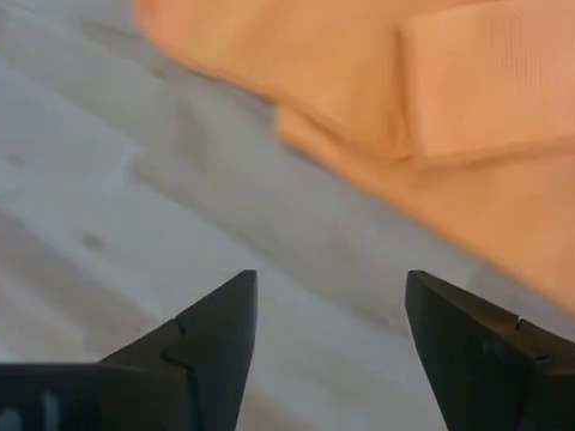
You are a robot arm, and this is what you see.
How far to the left or right of where the gripper is pointing is the orange cloth towel at x=415, y=84 (centimetres)? Count right as positive. Answer: 4.9
Estimate the vertical offset, in the gripper's own frame, from the end-effector axis to the orange cloth towel at x=415, y=84. In centimetres, please. Positive means up. Answer: 5.0
How much does the wrist need to advance for the fingertips to be even with the orange cloth towel at x=415, y=84 (centimetres)? Answer: 10.9
